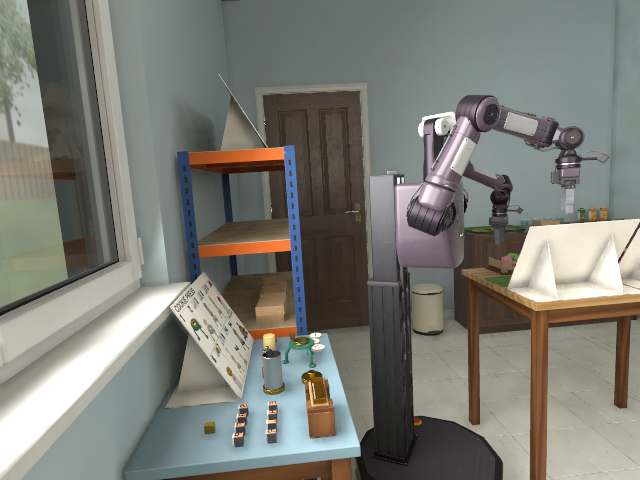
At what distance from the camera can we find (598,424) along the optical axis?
202.3 cm

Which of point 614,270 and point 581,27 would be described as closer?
point 614,270

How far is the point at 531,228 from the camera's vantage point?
1449 mm

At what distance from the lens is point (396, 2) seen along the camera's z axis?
3.252m

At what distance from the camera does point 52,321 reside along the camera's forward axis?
748mm

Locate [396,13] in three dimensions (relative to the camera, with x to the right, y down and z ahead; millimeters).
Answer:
(611, -1808, 3262)

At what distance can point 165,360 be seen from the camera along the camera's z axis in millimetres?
1178

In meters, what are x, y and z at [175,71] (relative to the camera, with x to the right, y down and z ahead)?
(-0.546, -0.636, 1.543)

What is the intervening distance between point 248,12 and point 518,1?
2187 mm

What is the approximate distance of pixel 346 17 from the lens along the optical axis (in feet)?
10.609

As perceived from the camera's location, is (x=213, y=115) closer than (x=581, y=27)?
Yes

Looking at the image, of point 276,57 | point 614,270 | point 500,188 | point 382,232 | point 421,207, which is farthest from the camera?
point 276,57

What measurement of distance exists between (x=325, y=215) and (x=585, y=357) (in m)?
2.114

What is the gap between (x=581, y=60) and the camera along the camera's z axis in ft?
11.287

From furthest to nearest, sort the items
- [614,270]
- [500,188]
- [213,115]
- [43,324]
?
[213,115]
[500,188]
[614,270]
[43,324]

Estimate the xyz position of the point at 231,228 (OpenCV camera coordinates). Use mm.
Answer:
(-436, -57, 2012)

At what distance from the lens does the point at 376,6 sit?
3.242 m

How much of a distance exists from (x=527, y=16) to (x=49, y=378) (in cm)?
401.1

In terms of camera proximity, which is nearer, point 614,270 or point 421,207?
point 421,207

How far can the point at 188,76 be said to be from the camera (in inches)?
69.52

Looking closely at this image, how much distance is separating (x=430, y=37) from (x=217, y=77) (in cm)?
179.6

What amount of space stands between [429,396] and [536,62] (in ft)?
9.368

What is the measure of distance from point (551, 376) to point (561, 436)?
0.642 metres
